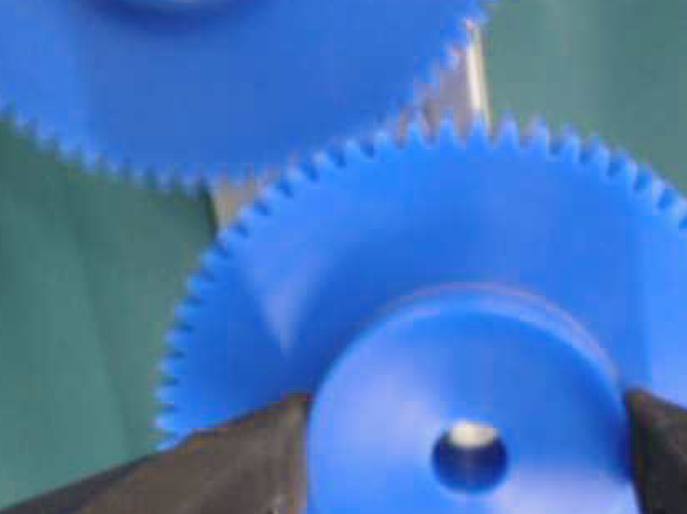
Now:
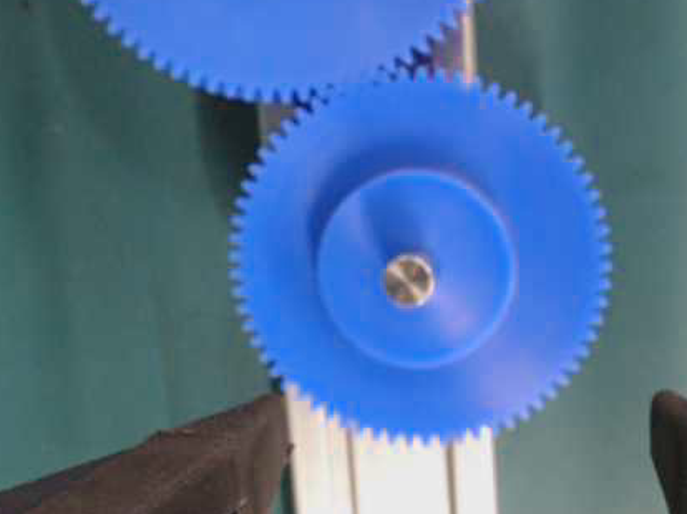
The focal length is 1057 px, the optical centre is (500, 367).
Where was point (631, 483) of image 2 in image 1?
out of view
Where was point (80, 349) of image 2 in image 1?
[41, 466]
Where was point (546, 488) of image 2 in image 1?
out of view
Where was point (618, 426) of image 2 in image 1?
out of view
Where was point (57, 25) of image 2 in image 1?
out of view
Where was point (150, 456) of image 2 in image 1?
on the gripper
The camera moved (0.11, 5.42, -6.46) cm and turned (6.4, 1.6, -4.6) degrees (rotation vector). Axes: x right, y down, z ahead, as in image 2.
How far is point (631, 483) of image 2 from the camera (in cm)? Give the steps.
Match in image 1: out of view, so can't triangulate
Depth ≈ 34.8 cm
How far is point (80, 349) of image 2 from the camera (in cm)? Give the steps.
Match in image 1: (41, 466)
Lens distortion: small
With the camera's turn undone = (41, 466) rotated by (-6.4, -1.6, 4.6) degrees = (-13, 549)
Disparity in y = 549 - 349 = 200 px
Pixels from centre = 549 - 367 = 182 px
Depth = (focal length × move down - pixels from centre × move ahead) / disparity = (1057 × 5.42 - 182 × (-6.46)) / 200 = (5728.94 - (-1175.72)) / 200 = 6904.66 / 200 = 34.5 cm
